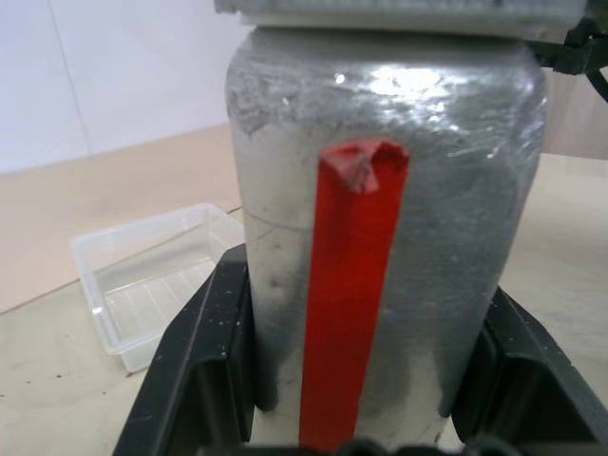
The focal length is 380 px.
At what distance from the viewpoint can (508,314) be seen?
67 mm

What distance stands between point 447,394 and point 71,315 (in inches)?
10.20

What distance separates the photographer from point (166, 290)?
0.273 m

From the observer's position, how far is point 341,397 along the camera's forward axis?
64 mm

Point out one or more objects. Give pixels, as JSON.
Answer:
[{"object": "jar", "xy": [427, 218]}, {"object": "clear box", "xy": [153, 279]}]

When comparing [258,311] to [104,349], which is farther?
[104,349]

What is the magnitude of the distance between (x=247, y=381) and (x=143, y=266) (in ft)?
0.830

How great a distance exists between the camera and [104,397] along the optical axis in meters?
0.188

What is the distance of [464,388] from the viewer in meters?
0.069

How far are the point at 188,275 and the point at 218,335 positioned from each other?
0.794 feet

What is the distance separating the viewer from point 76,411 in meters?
0.181

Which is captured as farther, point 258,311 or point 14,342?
point 14,342

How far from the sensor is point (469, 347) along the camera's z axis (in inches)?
2.50

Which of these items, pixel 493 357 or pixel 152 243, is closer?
pixel 493 357

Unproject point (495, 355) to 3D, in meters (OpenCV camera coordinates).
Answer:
(0.031, 0.021, 0.061)

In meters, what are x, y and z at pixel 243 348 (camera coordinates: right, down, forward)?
(-0.010, 0.020, 0.063)

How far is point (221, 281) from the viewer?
0.070 meters

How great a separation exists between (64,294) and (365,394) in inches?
10.99
